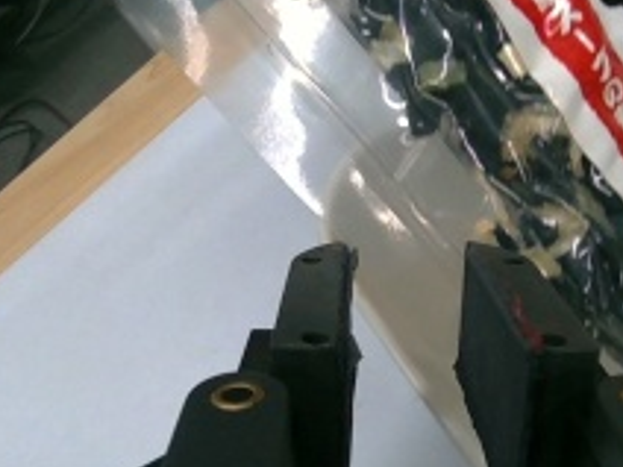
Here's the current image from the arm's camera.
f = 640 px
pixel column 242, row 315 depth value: 10.2 inches
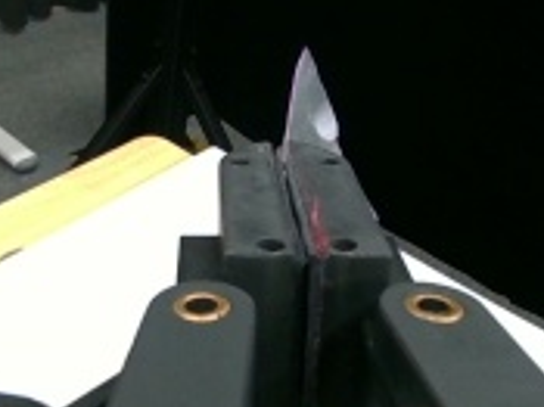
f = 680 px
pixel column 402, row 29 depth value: 54.5 inches
